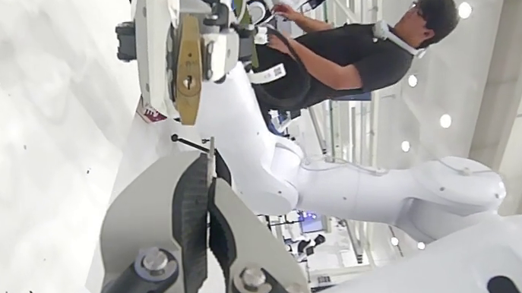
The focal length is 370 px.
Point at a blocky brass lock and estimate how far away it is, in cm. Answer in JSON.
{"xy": [189, 70], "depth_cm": 17.5}
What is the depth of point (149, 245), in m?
0.095
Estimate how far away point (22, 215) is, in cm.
29.8
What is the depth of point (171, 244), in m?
0.095
